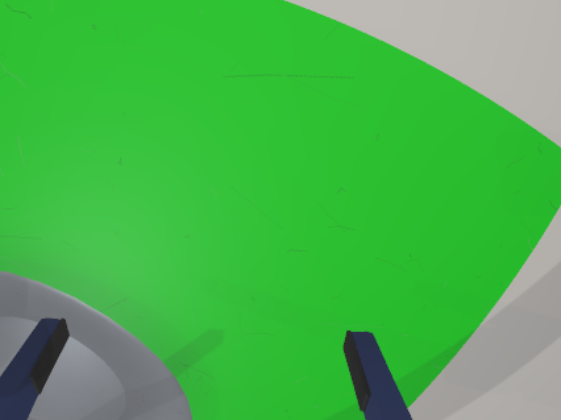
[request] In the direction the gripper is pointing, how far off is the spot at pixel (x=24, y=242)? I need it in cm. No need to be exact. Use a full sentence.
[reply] The along-axis distance from the fingertips to the spot at pixel (x=24, y=242) works out to 5 centimetres.
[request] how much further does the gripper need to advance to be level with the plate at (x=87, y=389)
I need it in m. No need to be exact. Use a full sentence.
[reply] Moving straight along its axis, the tool tip reaches the level of the plate at (x=87, y=389) after 0.06 metres.
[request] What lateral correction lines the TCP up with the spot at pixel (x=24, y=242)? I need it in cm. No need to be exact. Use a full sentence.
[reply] Seen from the wrist camera, the spot at pixel (x=24, y=242) is offset from the fingertips by 9 centimetres to the left.
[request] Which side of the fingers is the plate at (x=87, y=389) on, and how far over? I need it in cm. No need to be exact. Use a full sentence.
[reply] To be in line with the plate at (x=87, y=389), the fingertips should slide 8 centimetres to the left.
